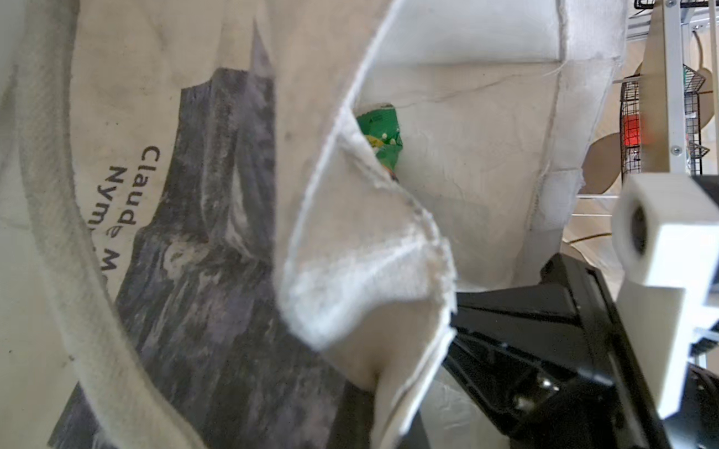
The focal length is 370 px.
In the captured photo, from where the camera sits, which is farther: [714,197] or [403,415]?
[714,197]

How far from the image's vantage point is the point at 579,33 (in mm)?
184

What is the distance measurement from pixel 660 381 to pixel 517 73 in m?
0.167

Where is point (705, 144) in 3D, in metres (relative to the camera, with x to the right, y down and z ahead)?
(0.625, -0.135, 0.642)

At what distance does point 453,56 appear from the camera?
0.757ft

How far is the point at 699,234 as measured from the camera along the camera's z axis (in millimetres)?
131

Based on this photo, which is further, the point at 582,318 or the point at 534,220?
the point at 534,220

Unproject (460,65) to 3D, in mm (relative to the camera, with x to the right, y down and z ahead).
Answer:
(68, -99, 239)

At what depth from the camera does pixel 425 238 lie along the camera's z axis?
88mm

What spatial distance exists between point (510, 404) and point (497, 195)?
12.3 centimetres

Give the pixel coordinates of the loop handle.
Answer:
[41, 154]

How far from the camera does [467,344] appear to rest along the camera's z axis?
196 millimetres

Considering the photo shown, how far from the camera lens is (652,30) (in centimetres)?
35.5

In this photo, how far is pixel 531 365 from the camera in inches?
6.98

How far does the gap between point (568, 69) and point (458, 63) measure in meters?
0.067

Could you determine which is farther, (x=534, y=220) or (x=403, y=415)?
(x=534, y=220)

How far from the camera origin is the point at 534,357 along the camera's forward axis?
0.568 feet

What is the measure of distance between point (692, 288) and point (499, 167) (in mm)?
127
